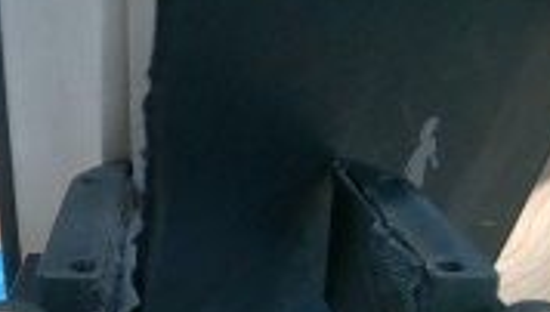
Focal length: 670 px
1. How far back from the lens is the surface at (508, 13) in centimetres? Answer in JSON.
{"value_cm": 13.1}
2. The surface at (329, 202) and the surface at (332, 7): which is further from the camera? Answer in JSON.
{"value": "surface at (329, 202)"}
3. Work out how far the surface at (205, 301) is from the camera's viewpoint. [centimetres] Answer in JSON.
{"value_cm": 9.6}
